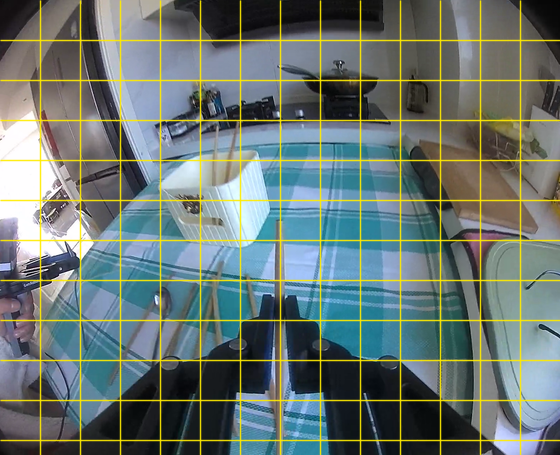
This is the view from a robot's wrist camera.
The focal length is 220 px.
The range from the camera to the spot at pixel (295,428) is 15.9 centimeters.
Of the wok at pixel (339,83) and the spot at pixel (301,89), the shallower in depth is the wok at pixel (339,83).
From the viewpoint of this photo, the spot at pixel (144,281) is 34.7 centimeters away.
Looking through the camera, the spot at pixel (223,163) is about 41.3 centimeters away.
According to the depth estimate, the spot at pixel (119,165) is 87.7 centimeters from the camera.
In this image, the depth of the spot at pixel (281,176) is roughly 54.7 centimeters.
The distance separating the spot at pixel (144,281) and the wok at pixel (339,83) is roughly 85.2 centimeters.
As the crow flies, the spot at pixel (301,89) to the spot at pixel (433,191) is 100.7 centimeters.
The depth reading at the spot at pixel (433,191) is 34.7 centimeters.
